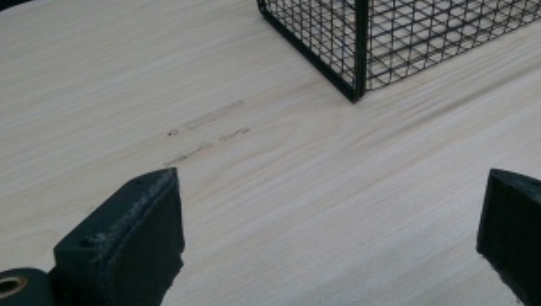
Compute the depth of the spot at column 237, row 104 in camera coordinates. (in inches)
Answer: 10.1 in
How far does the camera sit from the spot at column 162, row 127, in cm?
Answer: 25.6 cm
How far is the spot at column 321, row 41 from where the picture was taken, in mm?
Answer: 274 mm
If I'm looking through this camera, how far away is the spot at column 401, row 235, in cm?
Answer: 17.2 cm
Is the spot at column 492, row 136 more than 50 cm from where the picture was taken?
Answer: No
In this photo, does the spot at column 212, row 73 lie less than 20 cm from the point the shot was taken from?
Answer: No
